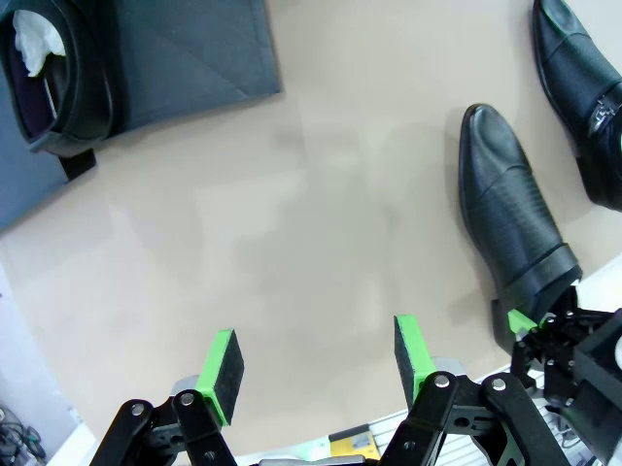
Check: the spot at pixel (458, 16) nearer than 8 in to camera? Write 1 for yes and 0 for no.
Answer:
0
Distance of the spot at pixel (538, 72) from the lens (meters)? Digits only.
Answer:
0.316
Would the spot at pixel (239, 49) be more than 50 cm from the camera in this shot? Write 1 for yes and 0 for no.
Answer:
0
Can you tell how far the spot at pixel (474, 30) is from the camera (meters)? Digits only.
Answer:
0.309
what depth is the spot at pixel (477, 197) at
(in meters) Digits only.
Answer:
0.302
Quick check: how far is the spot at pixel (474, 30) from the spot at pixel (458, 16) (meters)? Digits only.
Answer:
0.023
